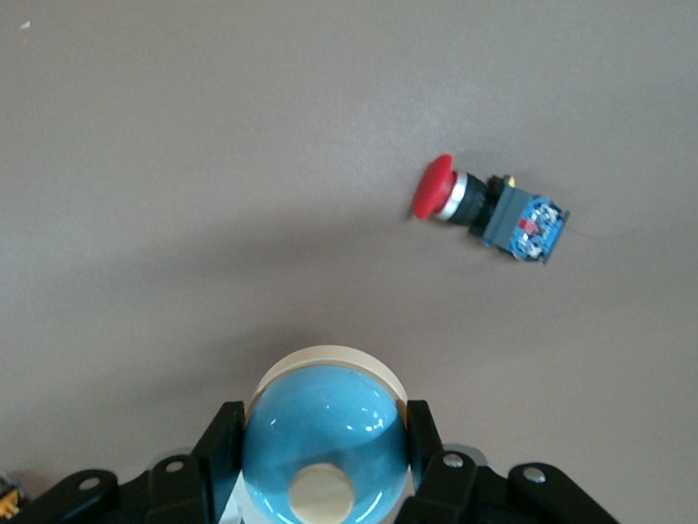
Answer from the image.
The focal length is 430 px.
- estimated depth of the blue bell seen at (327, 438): 130 millimeters.
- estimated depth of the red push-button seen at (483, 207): 232 millimeters.
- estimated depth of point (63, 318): 272 millimeters.
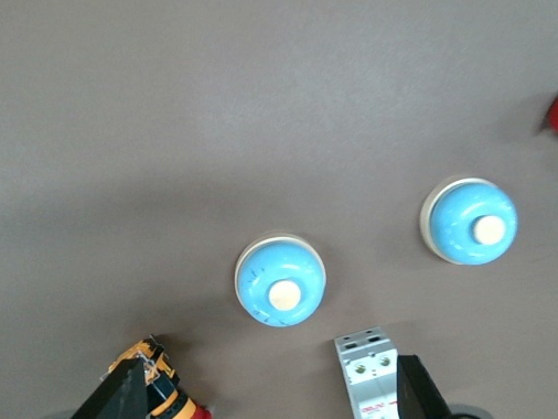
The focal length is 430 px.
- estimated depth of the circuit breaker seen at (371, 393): 270 millimeters.
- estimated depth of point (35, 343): 308 millimeters.
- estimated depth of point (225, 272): 309 millimeters.
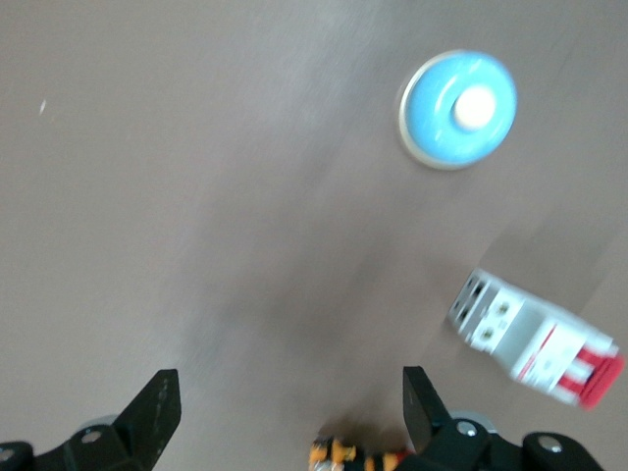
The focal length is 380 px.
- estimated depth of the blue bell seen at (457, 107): 194 millimeters.
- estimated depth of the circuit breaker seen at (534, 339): 200 millimeters.
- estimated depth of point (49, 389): 275 millimeters.
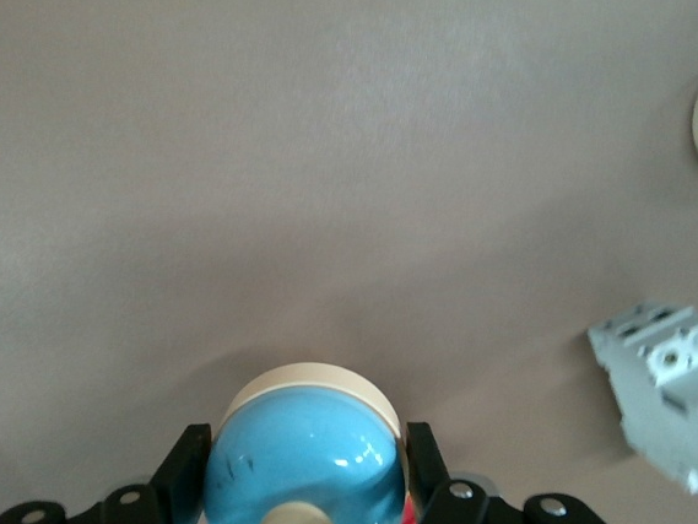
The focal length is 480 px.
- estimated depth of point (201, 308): 221 millimeters.
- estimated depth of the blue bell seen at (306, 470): 119 millimeters.
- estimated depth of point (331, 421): 127 millimeters.
